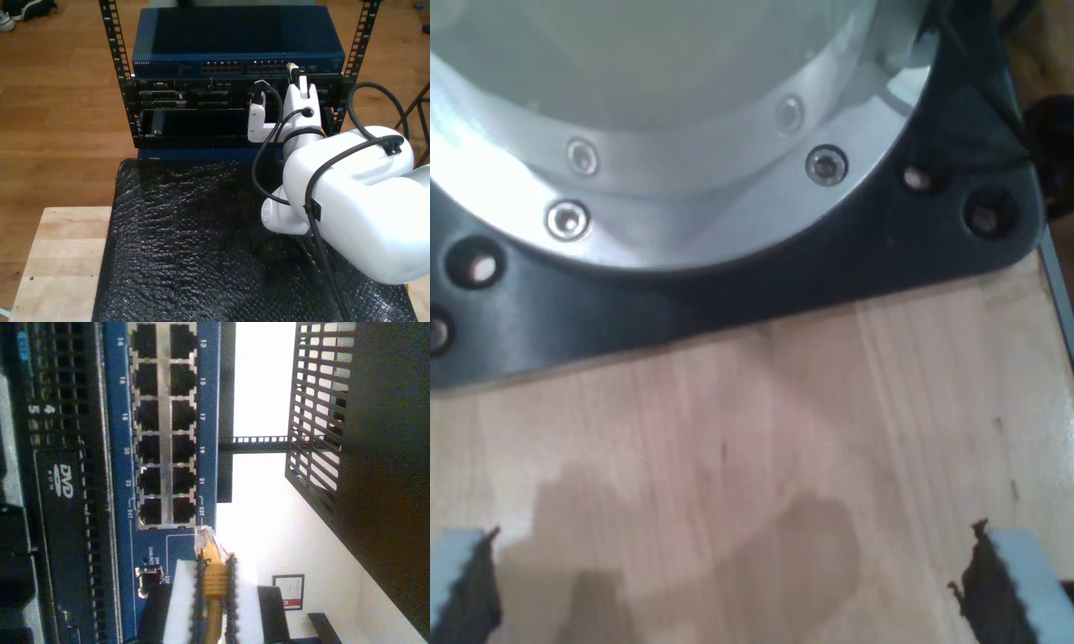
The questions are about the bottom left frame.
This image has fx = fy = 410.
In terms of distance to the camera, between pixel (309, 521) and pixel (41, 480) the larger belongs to pixel (309, 521).
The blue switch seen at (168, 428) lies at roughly 17.0 cm from the camera.
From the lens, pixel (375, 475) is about 34.8 cm away.
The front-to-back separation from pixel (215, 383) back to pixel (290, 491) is 266.9 cm.
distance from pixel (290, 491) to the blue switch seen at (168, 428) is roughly 271.5 cm
